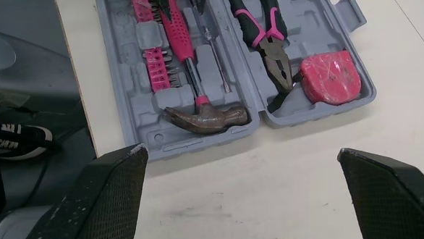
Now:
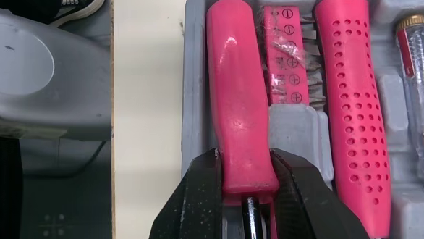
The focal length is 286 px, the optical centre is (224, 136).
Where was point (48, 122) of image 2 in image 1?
[18, 88]
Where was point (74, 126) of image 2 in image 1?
[34, 93]
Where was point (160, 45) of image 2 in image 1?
[85, 15]
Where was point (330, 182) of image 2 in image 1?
[168, 47]
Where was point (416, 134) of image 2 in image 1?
[200, 26]
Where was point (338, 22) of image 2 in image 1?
out of view
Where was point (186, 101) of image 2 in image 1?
[102, 26]
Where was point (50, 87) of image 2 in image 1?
[15, 67]
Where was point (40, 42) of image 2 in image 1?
[3, 41]
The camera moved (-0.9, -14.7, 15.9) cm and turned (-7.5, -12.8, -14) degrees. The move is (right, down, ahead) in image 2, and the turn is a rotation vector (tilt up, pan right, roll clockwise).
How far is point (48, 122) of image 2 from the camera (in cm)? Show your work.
In image 1: (18, 88)
Lens distortion: small
Corrected for the turn = (18, 88) rotated by (7.5, 12.8, 14) degrees = (116, 19)
Disparity in y = 19 - 122 = -103 px
Pixels from centre = 19 - 136 = -117 px
Depth = (focal length * move down - pixels from centre * move ahead) / disparity = (286 * (-14.7) - (-117) * 15.9) / (-103) = (-4204.2 - (-1860.3)) / (-103) = -2343.9 / (-103) = 22.8 cm
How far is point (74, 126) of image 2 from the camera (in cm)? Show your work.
In image 1: (34, 93)
Lens distortion: small
Corrected for the turn = (34, 93) rotated by (7.5, 12.8, 14) degrees = (129, 26)
Disparity in y = 26 - 126 = -100 px
Pixels from centre = 26 - 136 = -110 px
Depth = (focal length * move down - pixels from centre * move ahead) / disparity = (286 * (-14.7) - (-110) * 15.9) / (-100) = (-4204.2 - (-1749)) / (-100) = -2455.2 / (-100) = 24.6 cm
